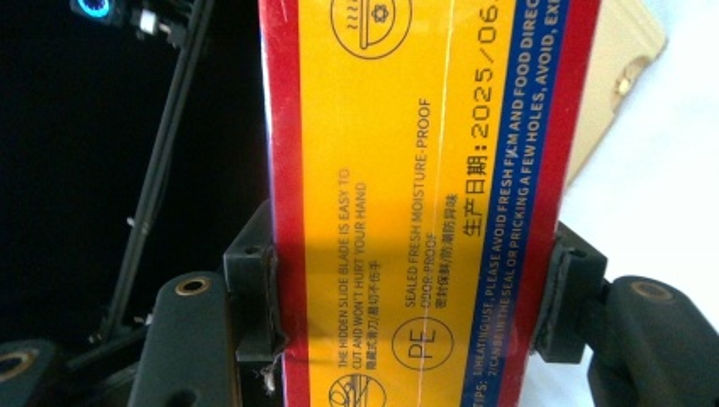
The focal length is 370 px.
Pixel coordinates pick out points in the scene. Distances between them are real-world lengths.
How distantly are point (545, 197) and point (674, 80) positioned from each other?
0.322 m

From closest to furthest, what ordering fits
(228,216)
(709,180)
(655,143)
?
(709,180) → (655,143) → (228,216)

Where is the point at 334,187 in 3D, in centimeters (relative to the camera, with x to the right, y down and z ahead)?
(-0.5, -0.3, 7.2)

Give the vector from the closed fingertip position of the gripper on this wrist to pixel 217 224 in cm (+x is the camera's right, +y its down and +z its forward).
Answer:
(-42.9, 5.8, 98.5)

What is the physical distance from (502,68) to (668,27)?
357 millimetres

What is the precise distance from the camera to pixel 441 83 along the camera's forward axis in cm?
6.5

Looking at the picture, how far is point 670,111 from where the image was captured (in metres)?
0.287

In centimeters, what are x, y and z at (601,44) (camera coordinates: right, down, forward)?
(18.9, -12.3, 28.5)

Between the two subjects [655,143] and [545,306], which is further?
[655,143]

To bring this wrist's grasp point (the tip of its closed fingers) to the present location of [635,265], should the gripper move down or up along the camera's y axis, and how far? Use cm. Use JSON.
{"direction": "down", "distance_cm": 4.1}

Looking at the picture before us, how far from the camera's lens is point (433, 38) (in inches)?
2.45

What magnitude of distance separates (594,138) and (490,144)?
0.317 m

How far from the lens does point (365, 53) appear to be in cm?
6.3

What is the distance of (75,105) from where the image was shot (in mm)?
850

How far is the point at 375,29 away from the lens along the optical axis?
0.062m

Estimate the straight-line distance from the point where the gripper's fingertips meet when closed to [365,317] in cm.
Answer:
3.8

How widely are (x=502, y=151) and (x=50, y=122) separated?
1079 mm

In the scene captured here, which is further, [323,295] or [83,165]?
[83,165]

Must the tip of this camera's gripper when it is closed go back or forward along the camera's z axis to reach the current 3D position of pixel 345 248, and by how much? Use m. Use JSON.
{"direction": "back", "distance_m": 0.037}

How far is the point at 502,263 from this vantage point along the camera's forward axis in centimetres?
7.5

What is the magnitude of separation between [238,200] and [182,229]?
174mm

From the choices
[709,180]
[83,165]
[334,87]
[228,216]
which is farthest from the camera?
[228,216]

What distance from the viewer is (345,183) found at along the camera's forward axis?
0.071m

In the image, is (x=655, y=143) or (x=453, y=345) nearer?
(x=453, y=345)

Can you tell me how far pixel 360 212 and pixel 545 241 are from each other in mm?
37

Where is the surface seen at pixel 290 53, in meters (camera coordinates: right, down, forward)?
(-0.012, -0.026, 0.064)

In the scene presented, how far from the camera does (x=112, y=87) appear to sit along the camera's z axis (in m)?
0.867
